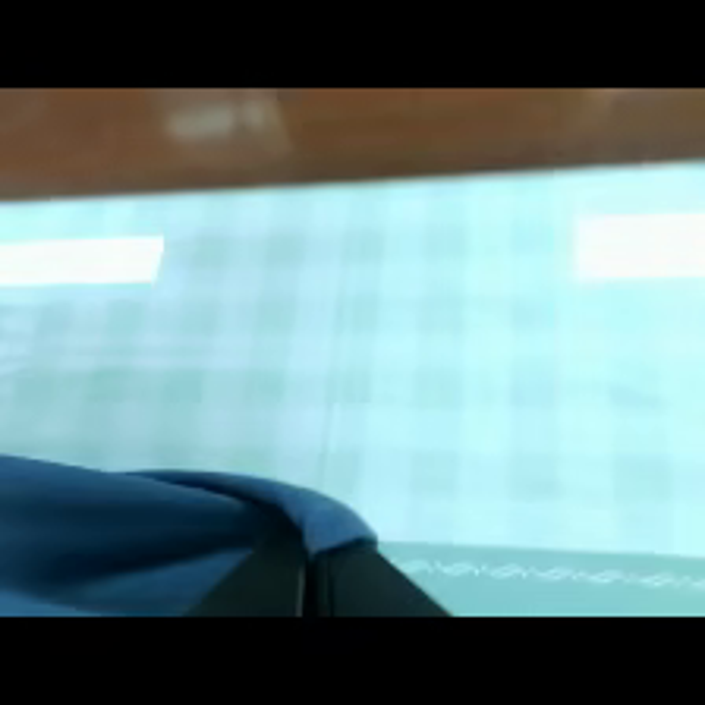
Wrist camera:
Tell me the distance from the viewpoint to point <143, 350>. Approximately 70 centimetres.
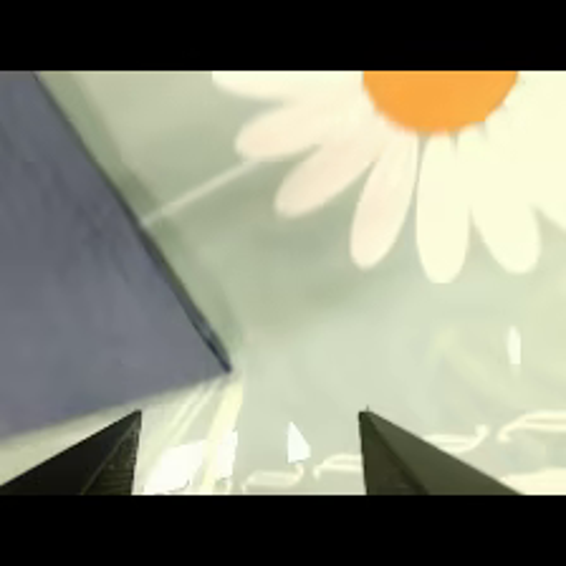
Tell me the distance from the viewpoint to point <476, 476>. Approximately 14 centimetres.
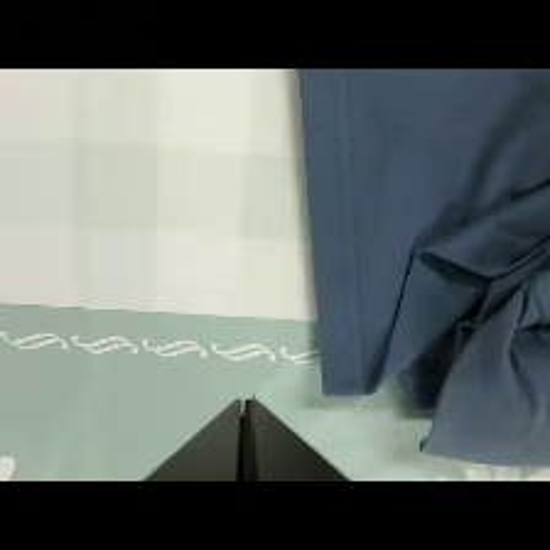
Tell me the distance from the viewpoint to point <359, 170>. Approximately 28 centimetres.
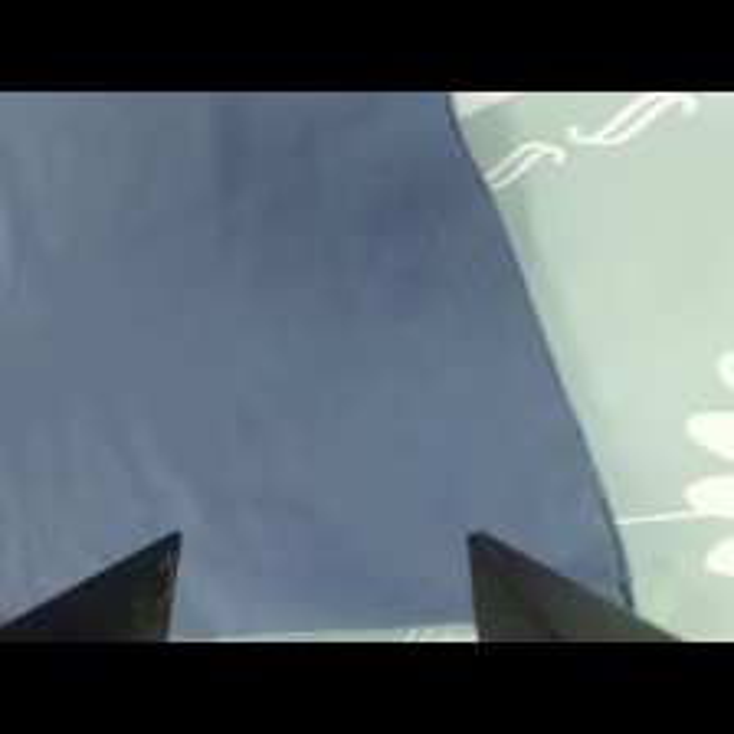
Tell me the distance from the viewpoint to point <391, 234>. Approximately 25 centimetres.
